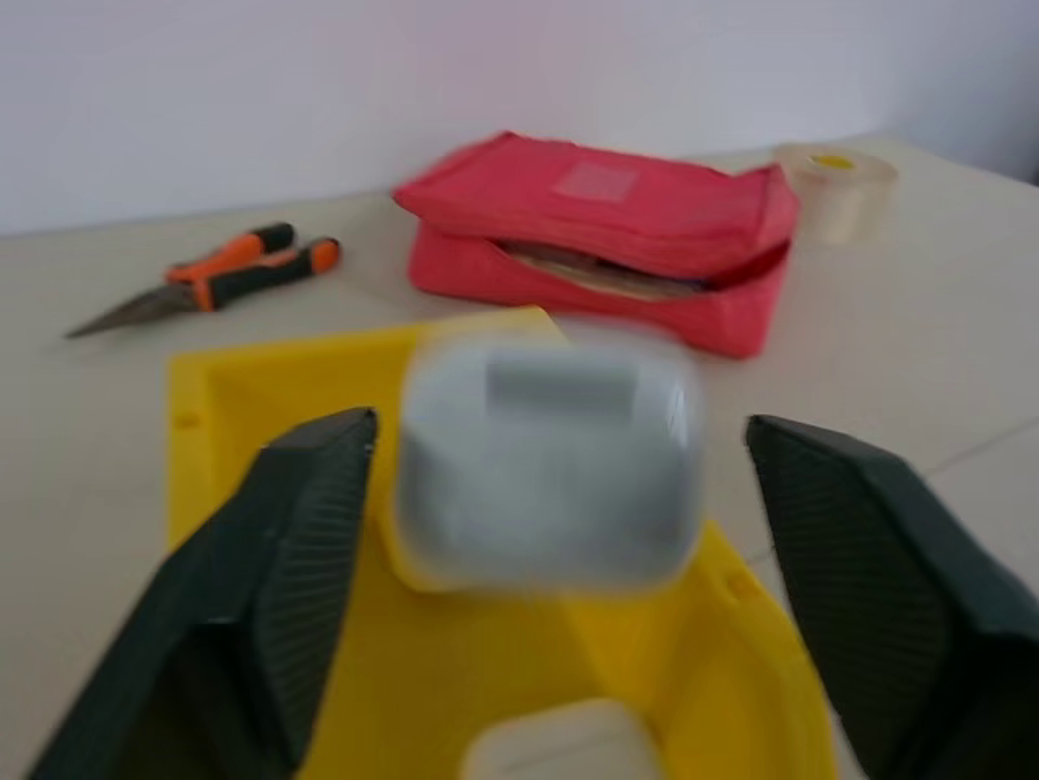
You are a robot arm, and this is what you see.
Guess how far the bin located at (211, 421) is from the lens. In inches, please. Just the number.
8.0
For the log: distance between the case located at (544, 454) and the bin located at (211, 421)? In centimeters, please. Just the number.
14.9
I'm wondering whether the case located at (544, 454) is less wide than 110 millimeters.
Yes.
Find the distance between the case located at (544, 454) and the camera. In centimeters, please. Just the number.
9.3
